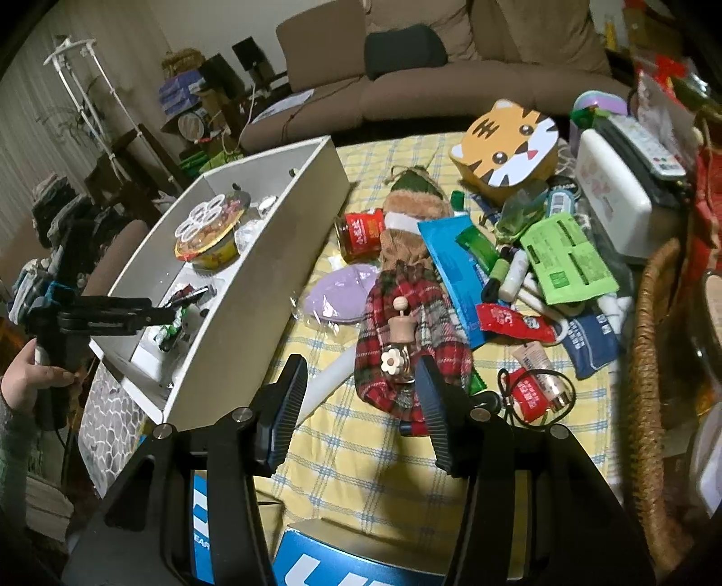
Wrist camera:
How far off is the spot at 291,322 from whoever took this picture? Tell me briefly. Its depth is about 30.9 centimetres.
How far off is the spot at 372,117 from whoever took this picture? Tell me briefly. Its depth is about 88.1 centimetres.
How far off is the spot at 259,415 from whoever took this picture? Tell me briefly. Its depth is about 7.6 centimetres.
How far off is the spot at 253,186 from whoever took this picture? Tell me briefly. Its depth is about 46.9 centimetres.
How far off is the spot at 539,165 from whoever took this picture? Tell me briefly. Its depth is about 24.8 centimetres.
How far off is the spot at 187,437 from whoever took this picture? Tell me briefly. Its depth is about 6.6 centimetres.
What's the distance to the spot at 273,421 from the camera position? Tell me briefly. It's 7.4 centimetres away.
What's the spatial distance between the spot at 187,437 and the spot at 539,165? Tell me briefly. Straight line: 37.1 centimetres.
